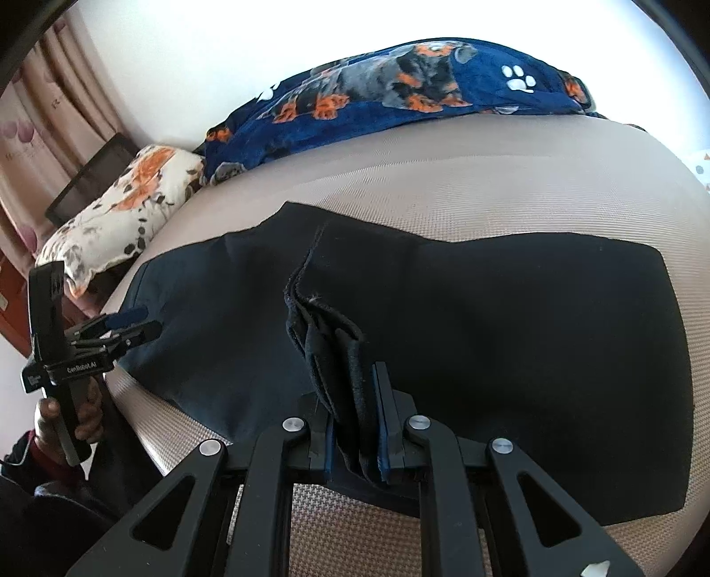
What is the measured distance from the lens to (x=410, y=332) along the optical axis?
0.460 feet

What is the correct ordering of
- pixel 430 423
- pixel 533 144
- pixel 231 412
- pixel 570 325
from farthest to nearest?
pixel 533 144 > pixel 231 412 > pixel 570 325 > pixel 430 423

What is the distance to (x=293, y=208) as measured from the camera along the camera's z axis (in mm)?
271

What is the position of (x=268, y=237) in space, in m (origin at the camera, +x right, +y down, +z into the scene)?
(-0.083, -0.062, 0.253)

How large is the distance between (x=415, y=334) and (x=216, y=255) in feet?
0.79

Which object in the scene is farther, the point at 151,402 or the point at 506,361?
the point at 151,402

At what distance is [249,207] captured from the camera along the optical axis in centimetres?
39.6

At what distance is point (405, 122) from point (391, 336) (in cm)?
42.5

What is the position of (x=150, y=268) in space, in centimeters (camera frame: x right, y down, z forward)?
(-29.1, -4.8, 31.2)

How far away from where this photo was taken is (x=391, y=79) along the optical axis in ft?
1.11

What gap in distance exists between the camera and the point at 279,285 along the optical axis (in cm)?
21.1

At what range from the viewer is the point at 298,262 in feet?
0.70

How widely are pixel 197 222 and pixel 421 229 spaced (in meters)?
0.47

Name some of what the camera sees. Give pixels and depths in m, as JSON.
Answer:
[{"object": "pants", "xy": [510, 333], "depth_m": 0.124}]

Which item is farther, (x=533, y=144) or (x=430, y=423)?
(x=533, y=144)

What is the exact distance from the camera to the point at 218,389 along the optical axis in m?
0.18

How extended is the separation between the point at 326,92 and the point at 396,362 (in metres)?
0.50

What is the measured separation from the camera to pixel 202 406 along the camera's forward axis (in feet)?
0.57
